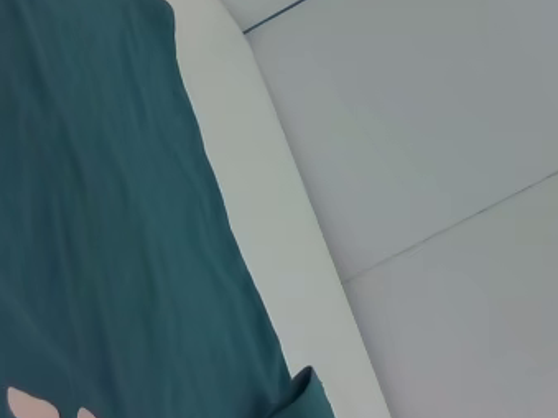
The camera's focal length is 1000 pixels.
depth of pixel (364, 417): 87.0 cm
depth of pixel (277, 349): 67.1 cm
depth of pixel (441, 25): 118.3 cm
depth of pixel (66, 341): 40.6 cm
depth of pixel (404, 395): 101.2 cm
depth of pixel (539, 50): 111.6 cm
